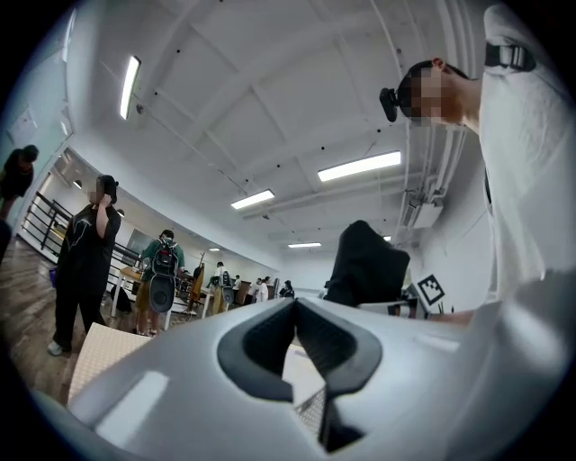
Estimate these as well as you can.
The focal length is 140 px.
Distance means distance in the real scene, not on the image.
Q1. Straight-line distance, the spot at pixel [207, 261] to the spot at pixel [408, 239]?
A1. 8.421m

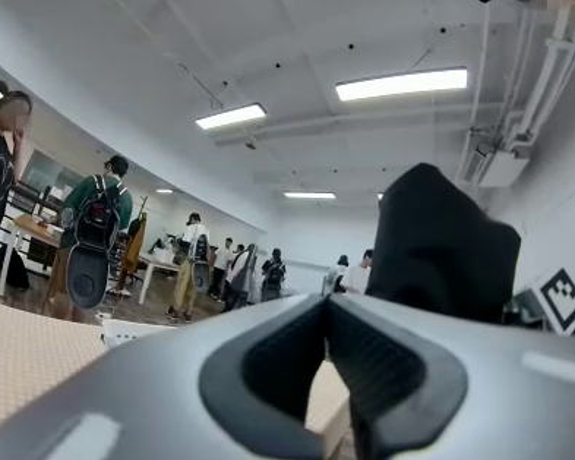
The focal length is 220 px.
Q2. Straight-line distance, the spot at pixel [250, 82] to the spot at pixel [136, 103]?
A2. 1.996m

